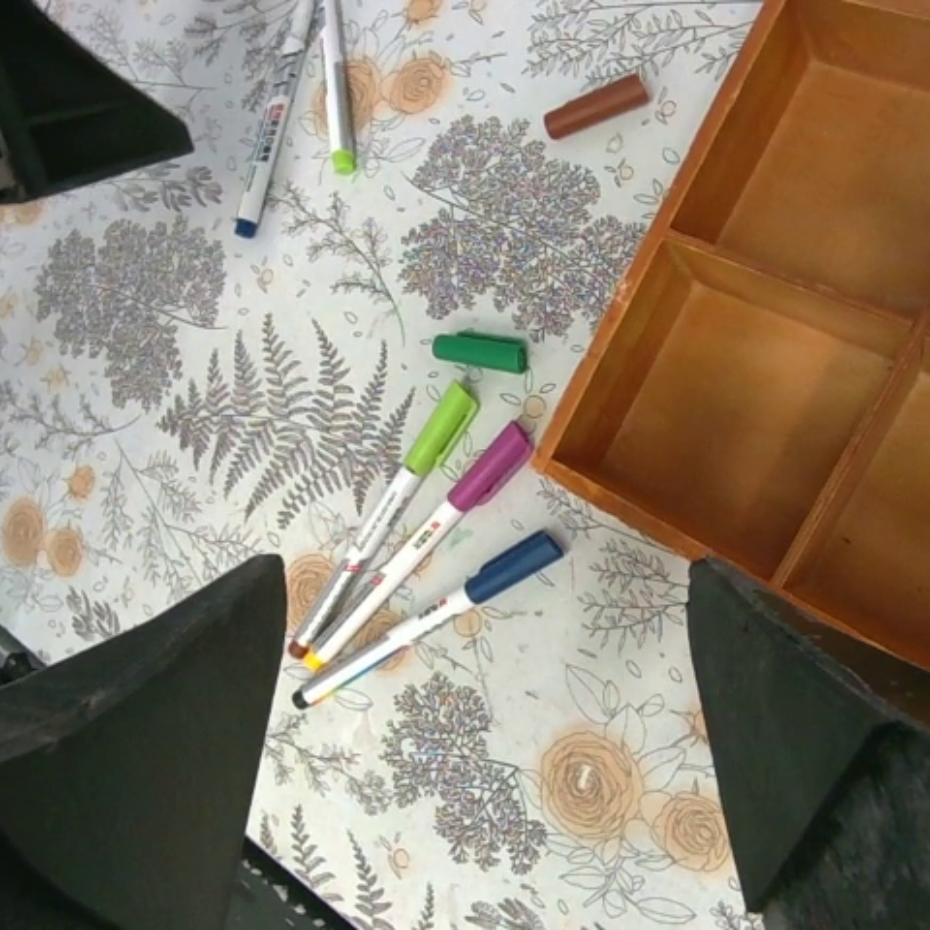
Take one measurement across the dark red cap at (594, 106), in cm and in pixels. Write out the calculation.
Physical span ≈ 4.2 cm
Endpoints: (545, 127), (645, 86)
Span in pixels = sqrt((645 - 545)^2 + (127 - 86)^2) = 108 px
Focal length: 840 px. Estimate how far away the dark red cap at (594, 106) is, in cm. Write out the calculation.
Depth = focal length * physical span / span in pixels = 840 * 4.2 / 108 = 32.7 cm
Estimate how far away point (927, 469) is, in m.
0.27
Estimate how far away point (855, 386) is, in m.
0.28
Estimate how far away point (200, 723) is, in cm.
10.5
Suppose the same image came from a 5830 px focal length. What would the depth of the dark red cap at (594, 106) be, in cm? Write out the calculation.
Depth = focal length * physical span / span in pixels = 5830 * 4.2 / 108 = 226.7 cm
